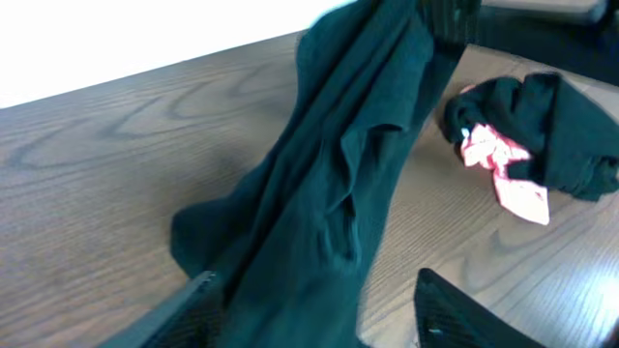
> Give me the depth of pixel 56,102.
45.9 cm
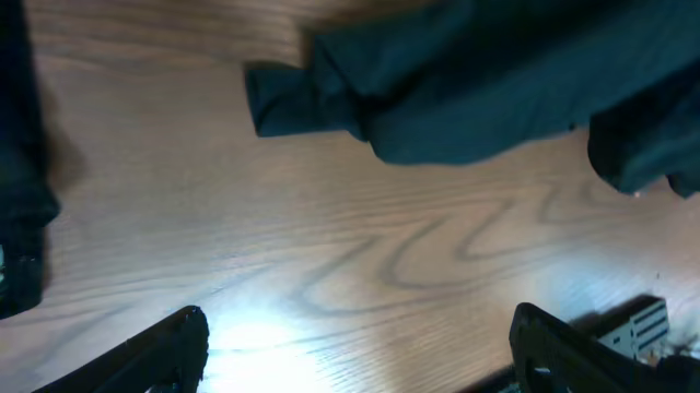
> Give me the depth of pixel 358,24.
35.5 cm
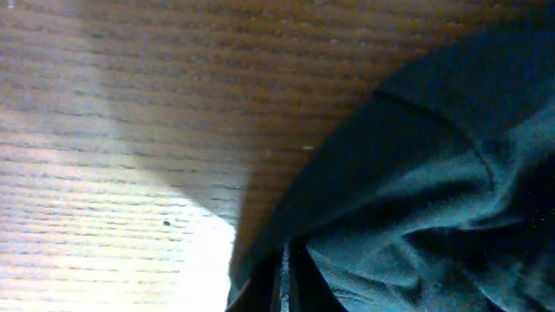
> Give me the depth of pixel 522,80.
6.3 cm
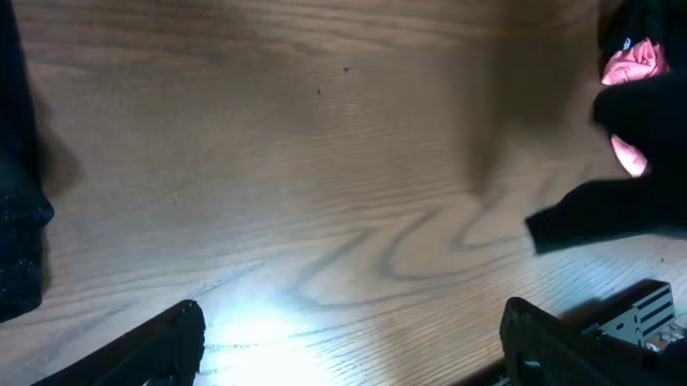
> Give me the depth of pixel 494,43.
42.4 cm
